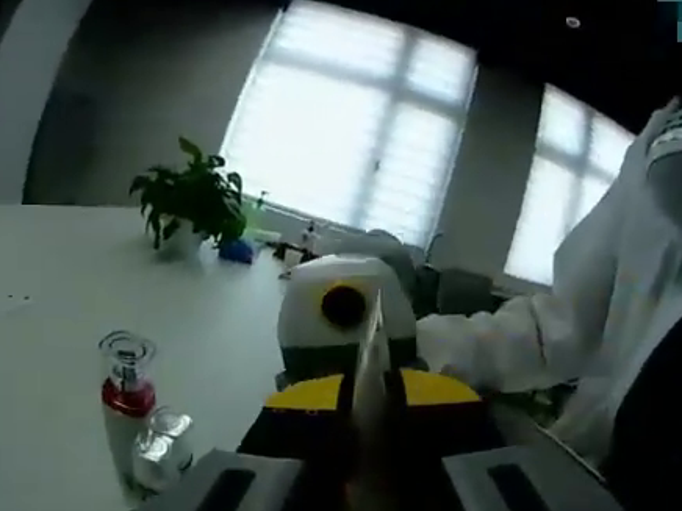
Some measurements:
So is the potted plant located at [193, 200] further from the camera than 2 m, would you say? (yes/no)
No

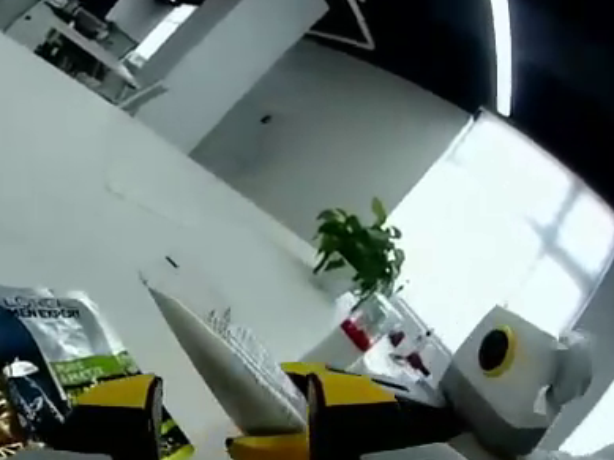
So is the potted plant located at [360, 247] further from the camera than 3 m, would you say? (yes/no)
No

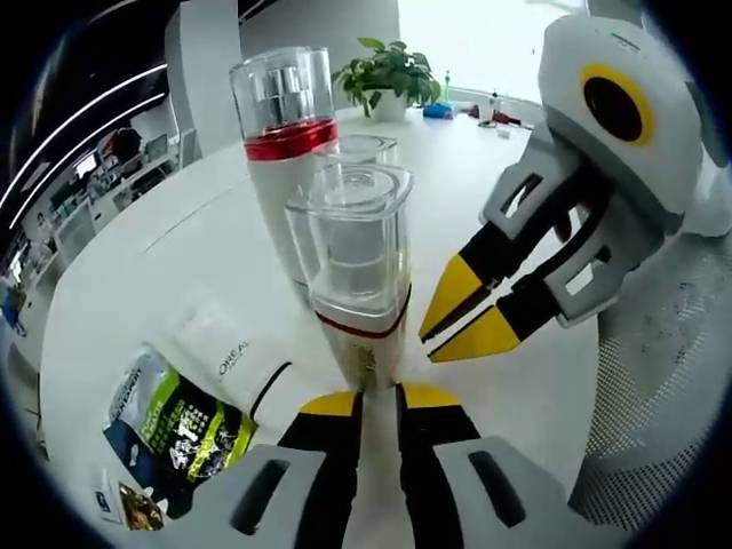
So is the spot at pixel [501, 158] further from the camera than 0.27 m, would you say? (yes/no)
Yes

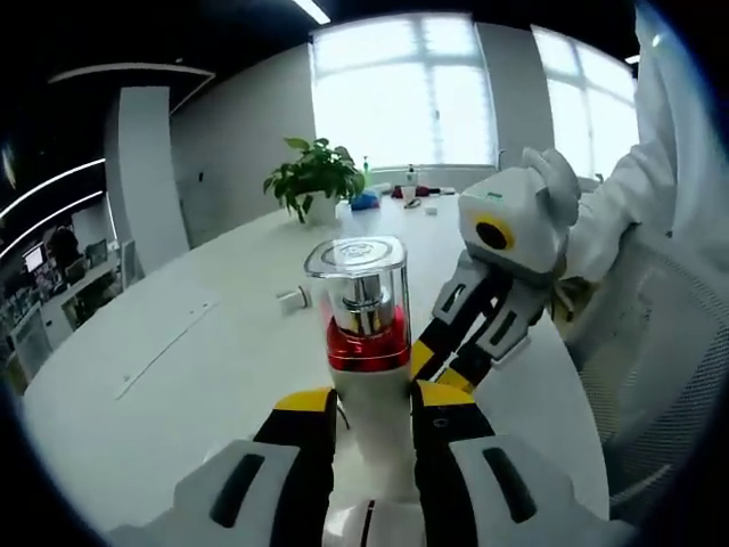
So is the spot at pixel [275, 122] further from the camera than 3.8 m, would you say? (yes/no)
No

